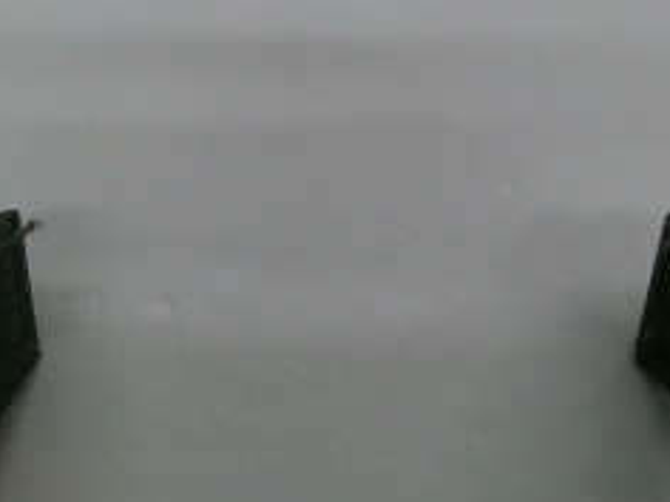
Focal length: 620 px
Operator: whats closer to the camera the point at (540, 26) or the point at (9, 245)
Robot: The point at (9, 245).
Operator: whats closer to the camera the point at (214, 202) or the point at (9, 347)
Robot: The point at (9, 347).
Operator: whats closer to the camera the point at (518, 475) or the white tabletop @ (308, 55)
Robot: The point at (518, 475).
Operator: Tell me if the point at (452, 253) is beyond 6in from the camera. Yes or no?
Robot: No.
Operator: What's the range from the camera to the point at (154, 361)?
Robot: Approximately 3.7in.
